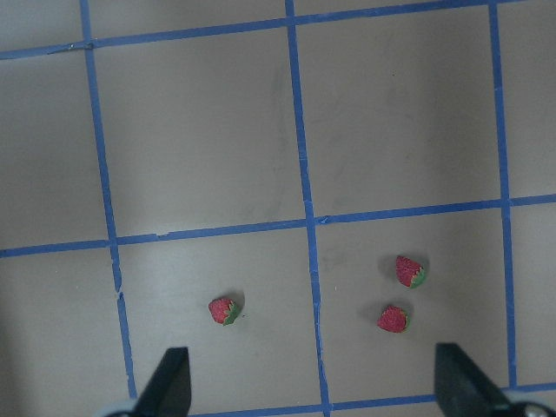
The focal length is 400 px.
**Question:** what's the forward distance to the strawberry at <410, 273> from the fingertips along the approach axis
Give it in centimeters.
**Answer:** About 30.3 cm.

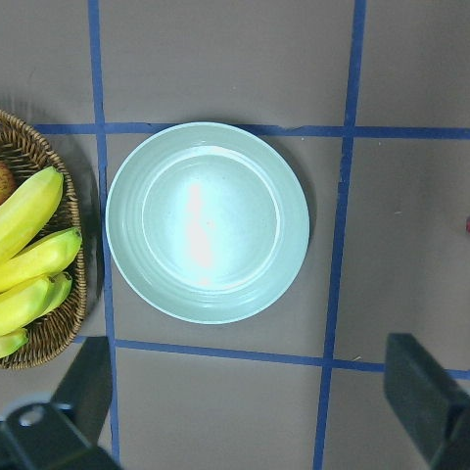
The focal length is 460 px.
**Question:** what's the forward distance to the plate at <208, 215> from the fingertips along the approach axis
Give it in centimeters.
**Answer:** About 29.8 cm.

